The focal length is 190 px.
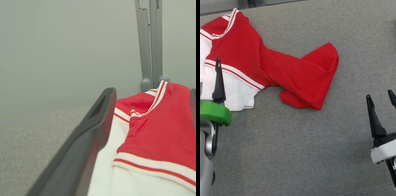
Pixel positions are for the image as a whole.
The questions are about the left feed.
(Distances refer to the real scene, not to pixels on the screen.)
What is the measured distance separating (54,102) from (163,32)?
0.440 metres

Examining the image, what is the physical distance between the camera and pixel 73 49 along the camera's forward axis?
594 mm

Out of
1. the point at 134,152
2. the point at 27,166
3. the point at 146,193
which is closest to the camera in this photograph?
the point at 146,193

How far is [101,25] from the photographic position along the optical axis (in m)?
0.544

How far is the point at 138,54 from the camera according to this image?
58.4cm

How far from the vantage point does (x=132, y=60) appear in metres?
0.597

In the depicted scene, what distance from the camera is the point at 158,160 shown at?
19.3 cm

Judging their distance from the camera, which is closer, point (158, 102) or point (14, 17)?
point (158, 102)

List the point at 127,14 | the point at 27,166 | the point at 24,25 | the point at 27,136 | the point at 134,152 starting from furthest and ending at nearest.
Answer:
the point at 24,25 > the point at 127,14 > the point at 27,136 > the point at 27,166 > the point at 134,152

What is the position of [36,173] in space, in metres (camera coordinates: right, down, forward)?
(-0.068, 0.086, 0.240)

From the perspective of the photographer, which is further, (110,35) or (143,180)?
(110,35)

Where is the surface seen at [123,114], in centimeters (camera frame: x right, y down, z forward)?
(3.8, 2.5, 27.9)

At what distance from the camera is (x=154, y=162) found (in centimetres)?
19.4

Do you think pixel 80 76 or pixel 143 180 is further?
pixel 80 76

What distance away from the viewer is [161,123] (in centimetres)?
23.2

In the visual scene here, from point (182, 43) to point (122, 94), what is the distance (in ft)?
0.889

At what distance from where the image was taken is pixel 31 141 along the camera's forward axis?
0.290 metres

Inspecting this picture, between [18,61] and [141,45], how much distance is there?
14.91 inches

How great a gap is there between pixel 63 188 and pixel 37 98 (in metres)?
0.669

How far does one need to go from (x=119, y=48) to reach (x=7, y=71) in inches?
14.03

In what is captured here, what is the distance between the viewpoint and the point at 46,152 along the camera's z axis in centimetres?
26.5

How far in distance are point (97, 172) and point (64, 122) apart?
0.119 metres

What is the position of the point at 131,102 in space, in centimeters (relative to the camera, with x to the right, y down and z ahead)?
(5.3, 0.7, 29.7)
